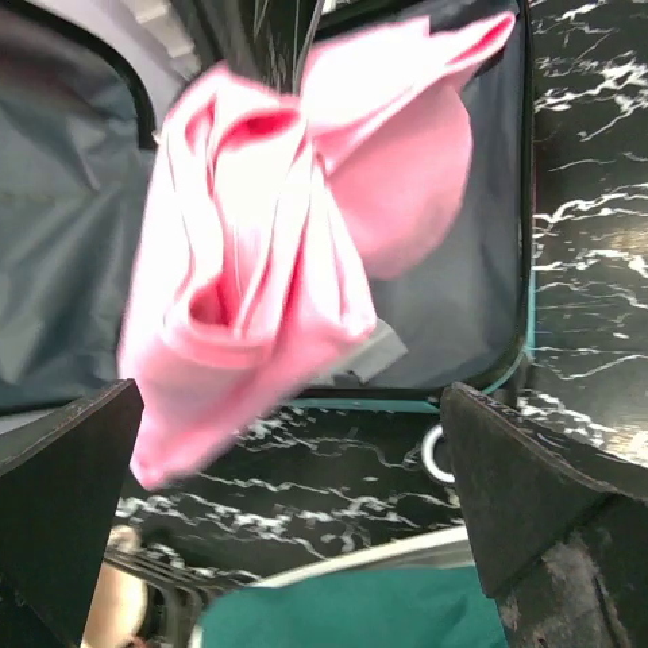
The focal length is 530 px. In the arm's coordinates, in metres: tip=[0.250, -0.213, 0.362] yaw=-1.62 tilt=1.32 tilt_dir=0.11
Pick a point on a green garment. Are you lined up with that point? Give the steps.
Green garment: pixel (398, 608)
Going straight down, the gripper lands at: (522, 502)
Offset right in the image: about -0.060 m
Offset up in the image: about -0.070 m
Image right, in the arm's axes = (cos(yaw), sin(yaw)) = (cos(-1.62), sin(-1.62)) = (-0.049, -0.999)
Image up, in the arm's axes = (-sin(yaw), cos(yaw)) = (0.999, -0.049)
Move = offset right * image right + offset up * image up = -0.060 * (-0.049, -0.999) + (-0.070) * (0.999, -0.049) = (-0.067, 0.063) m
Target = tip + move = (0.250, -0.213) + (-0.067, 0.063) = (0.183, -0.150) m
Length of the move = sqrt((-0.067)^2 + 0.063^2) = 0.092 m
Lined up (within 0.02 m)? 0.092 >= 0.02, so no
